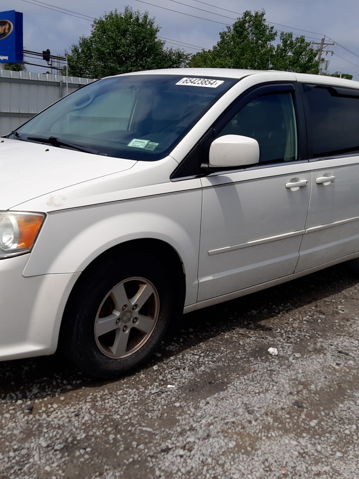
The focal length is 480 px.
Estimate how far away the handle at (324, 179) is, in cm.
340.0
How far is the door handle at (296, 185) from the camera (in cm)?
317.2
